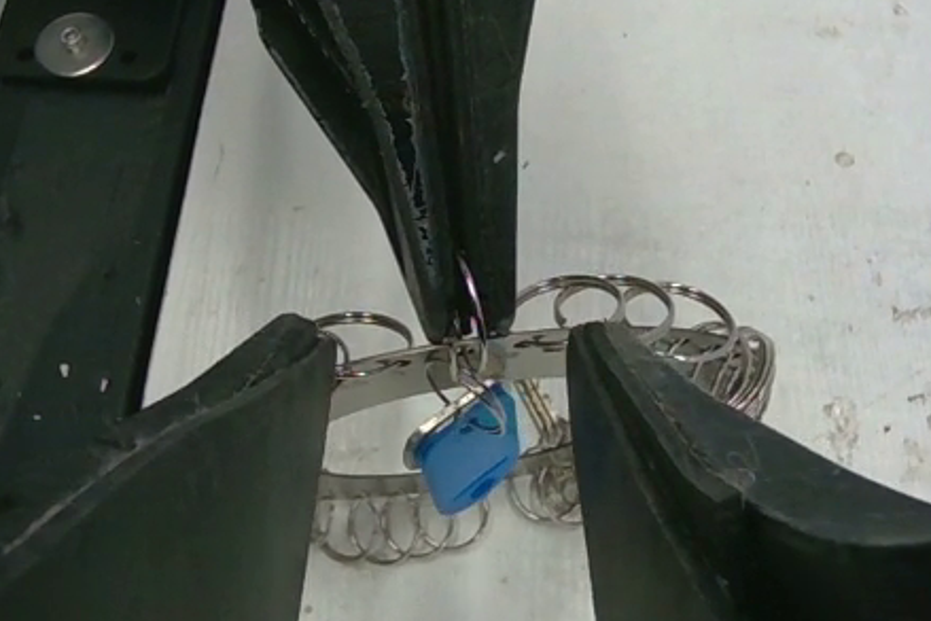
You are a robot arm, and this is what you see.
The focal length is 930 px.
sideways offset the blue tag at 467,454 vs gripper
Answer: 0.4 centimeters to the right
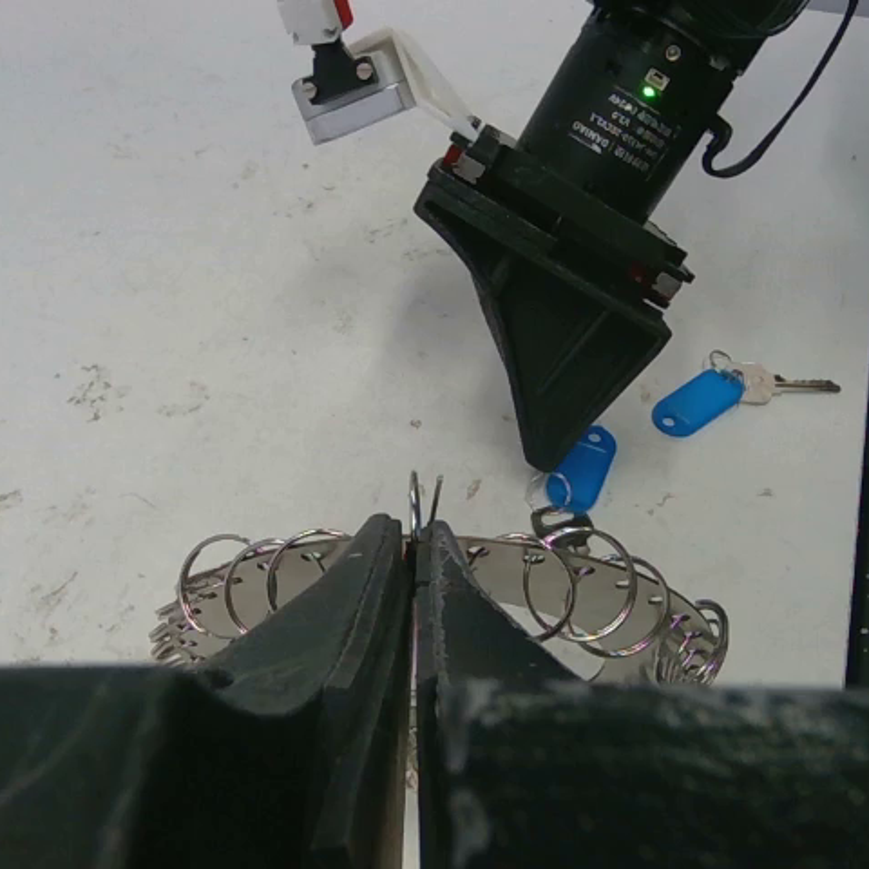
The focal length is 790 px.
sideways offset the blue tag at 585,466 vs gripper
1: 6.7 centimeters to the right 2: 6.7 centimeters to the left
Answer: 1
